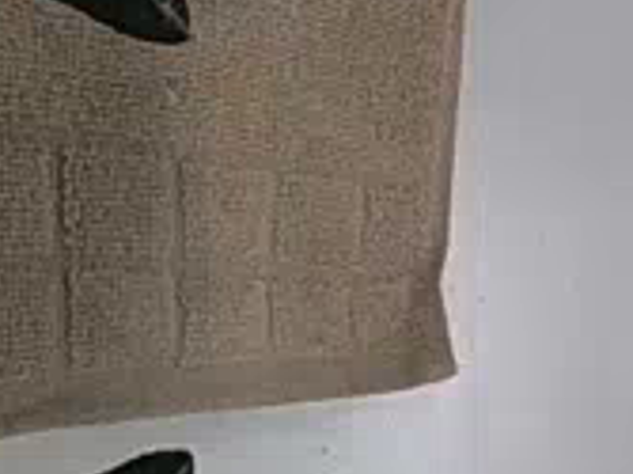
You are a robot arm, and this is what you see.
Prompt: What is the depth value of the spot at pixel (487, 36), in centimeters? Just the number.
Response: 28.3

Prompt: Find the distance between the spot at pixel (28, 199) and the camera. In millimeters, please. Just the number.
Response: 218

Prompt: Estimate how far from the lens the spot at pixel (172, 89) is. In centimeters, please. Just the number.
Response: 23.5

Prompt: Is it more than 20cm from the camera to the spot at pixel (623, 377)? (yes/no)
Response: yes

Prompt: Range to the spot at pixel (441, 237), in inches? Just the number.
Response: 11.0

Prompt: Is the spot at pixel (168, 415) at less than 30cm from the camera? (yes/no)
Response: yes

